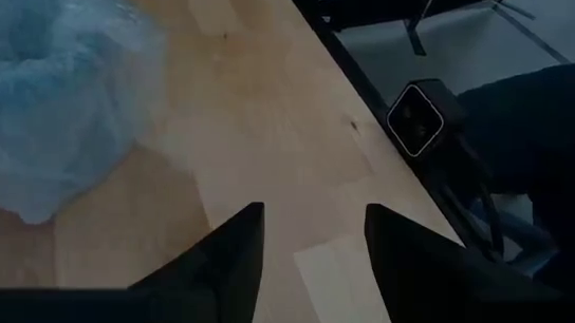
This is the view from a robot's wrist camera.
Prompt: What margin of depth does the spot at x=286, y=233 have over the spot at x=382, y=221?
Response: Approx. 129 mm

Prompt: The spot at x=169, y=43 vs the spot at x=193, y=110: how much deeper into the scene is the first?
Response: Approx. 43 mm

Prompt: Can you tell how far the spot at x=181, y=153 is from the camera?
Response: Approx. 243 mm

